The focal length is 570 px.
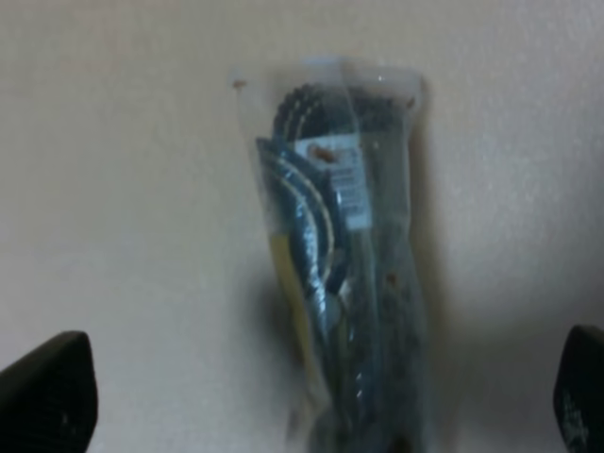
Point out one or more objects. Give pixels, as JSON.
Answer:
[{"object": "packet", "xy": [340, 265]}]

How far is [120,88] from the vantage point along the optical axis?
0.601ft

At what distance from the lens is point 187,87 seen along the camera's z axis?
0.18m

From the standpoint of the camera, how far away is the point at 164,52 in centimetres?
18.2
